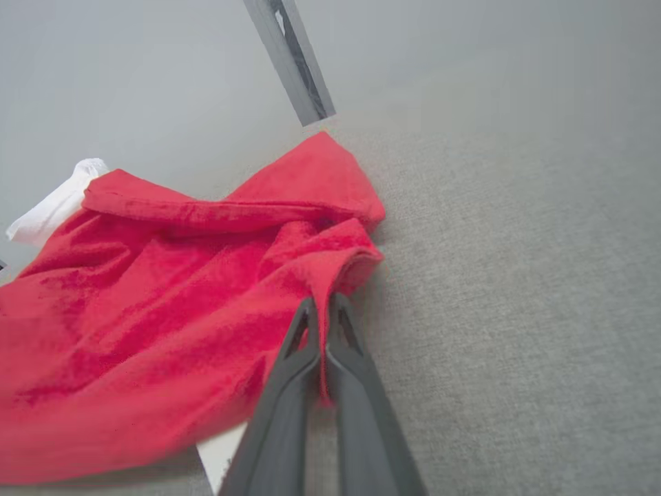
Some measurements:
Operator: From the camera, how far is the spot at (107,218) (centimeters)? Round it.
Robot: 24
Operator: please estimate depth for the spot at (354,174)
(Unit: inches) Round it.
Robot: 8
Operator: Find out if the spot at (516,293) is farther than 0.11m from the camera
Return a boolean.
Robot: True
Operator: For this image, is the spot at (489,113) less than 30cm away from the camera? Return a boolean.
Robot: True
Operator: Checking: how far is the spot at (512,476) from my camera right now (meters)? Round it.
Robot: 0.10
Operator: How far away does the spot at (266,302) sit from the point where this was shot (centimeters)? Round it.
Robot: 13
